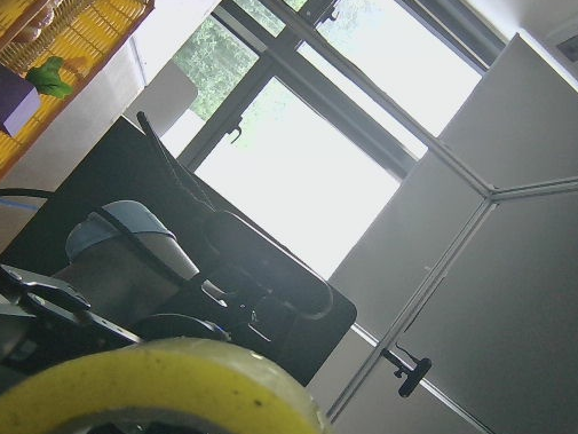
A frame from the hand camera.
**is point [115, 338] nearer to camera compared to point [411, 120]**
Yes

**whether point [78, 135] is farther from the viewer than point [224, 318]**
Yes

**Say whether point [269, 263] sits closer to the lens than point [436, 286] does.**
Yes

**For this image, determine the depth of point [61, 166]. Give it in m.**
1.250

